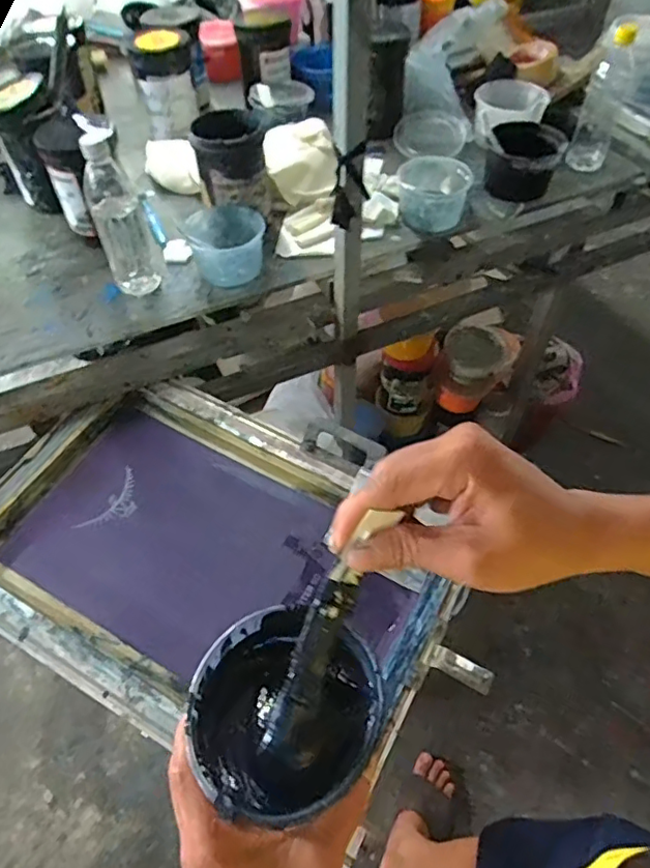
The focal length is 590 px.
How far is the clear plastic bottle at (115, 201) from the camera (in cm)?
79.8
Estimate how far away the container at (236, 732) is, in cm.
36.3
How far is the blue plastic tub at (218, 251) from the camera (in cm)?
88.2
